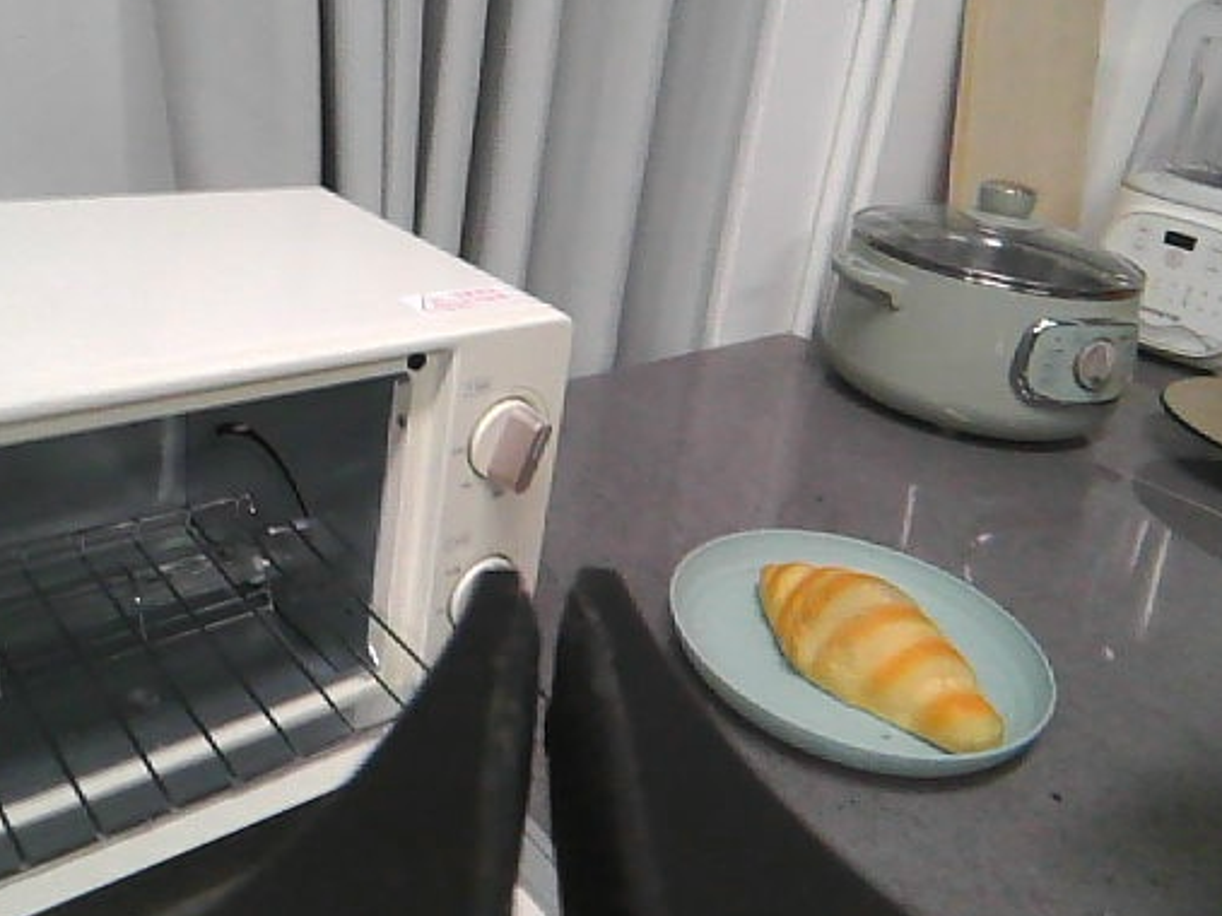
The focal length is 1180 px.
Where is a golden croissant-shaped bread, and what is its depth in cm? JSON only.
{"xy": [849, 630], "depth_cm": 60.2}
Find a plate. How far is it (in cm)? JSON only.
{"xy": [726, 637], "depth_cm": 62.8}
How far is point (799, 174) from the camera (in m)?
1.082
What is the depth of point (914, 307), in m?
0.926
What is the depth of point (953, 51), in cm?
115.8
